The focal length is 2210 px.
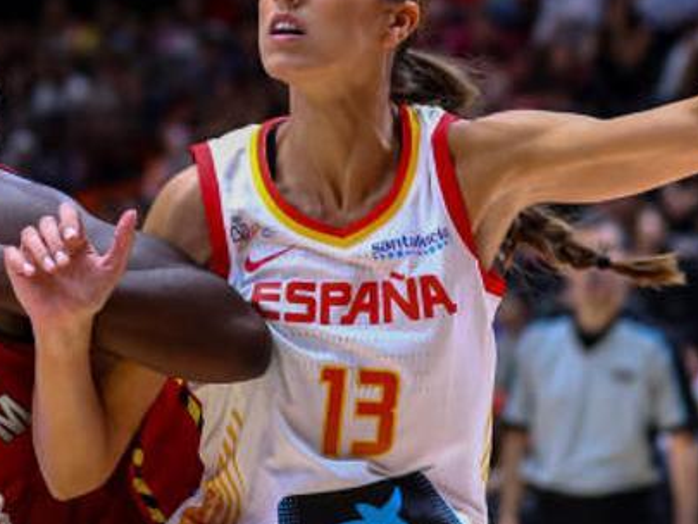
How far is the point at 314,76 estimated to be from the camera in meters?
3.46

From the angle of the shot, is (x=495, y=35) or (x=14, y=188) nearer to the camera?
(x=14, y=188)

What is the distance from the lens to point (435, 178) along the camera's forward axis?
3.45m

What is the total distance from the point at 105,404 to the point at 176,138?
33.8 feet

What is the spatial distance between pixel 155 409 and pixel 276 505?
1.00 ft

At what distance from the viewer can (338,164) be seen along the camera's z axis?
3501 mm

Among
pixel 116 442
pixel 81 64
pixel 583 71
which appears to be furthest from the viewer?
pixel 81 64

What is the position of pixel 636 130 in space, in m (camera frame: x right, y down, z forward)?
(0.43, -0.20, 3.33)

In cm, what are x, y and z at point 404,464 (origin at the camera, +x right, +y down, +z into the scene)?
(8, 31, 336)

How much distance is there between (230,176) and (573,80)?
29.5 ft

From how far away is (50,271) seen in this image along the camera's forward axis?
9.87ft

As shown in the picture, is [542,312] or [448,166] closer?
[448,166]

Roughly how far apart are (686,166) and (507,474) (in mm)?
4478

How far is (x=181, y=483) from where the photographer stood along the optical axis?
356 cm

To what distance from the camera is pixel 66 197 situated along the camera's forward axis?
11.2ft

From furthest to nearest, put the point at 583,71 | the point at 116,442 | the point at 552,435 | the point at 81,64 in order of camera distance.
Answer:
1. the point at 81,64
2. the point at 583,71
3. the point at 552,435
4. the point at 116,442

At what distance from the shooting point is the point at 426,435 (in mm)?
3370

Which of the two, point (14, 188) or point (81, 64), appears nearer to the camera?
point (14, 188)

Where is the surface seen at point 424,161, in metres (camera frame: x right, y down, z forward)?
(0.12, -0.16, 3.48)

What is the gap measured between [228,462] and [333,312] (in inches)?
11.3

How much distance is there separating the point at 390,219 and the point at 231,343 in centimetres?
37

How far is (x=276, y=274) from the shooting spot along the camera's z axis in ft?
11.1

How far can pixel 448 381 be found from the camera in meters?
3.38
